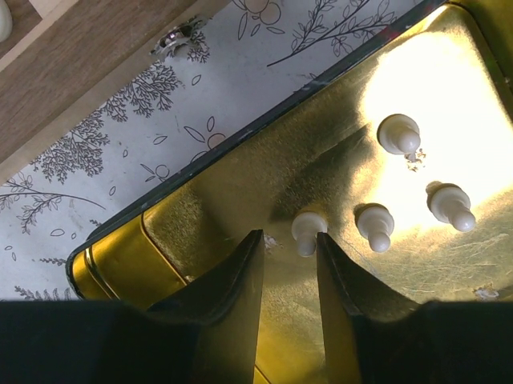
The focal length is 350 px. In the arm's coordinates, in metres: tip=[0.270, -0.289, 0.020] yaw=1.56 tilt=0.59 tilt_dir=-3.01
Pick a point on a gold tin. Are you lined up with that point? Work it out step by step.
Gold tin: pixel (482, 72)
Spot straight below the gripper: (294, 229)
Offset right in the picture ≈ 0.073 m
Offset up in the picture ≈ 0.069 m
Picture right, in the arm's axes = (cos(yaw), sin(yaw)) = (cos(1.56), sin(1.56)) = (0.011, 1.000)
Picture up, in the arm's axes = (-sin(yaw), cos(yaw)) = (-1.000, 0.011)
Move = offset right · picture right + offset up · picture up = 0.073 · (0.011, 1.000) + 0.069 · (-1.000, 0.011) = (-0.068, 0.074) m
Goal = tip + move = (0.270, -0.289) + (-0.068, 0.074) = (0.202, -0.215) m
Distance to move = √((-0.068)² + 0.074²) = 0.100 m
Lined up (within 0.02 m)? 0.100 ≥ 0.02, so no
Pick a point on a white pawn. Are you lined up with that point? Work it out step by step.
White pawn: pixel (373, 223)
Spot straight below the gripper: (294, 229)
Offset right in the picture ≈ 0.035 m
Offset up in the picture ≈ 0.007 m
Picture right, in the arm's axes = (cos(yaw), sin(yaw)) = (cos(1.56), sin(1.56)) = (0.011, 1.000)
Picture up, in the arm's axes = (-sin(yaw), cos(yaw)) = (-1.000, 0.011)
Move = offset right · picture right + offset up · picture up = 0.035 · (0.011, 1.000) + 0.007 · (-1.000, 0.011) = (-0.007, 0.035) m
Goal = tip + move = (0.270, -0.289) + (-0.007, 0.035) = (0.263, -0.254) m
Distance to move = √((-0.007)² + 0.035²) = 0.036 m
Lined up (within 0.02 m)? 0.036 ≥ 0.02, so no
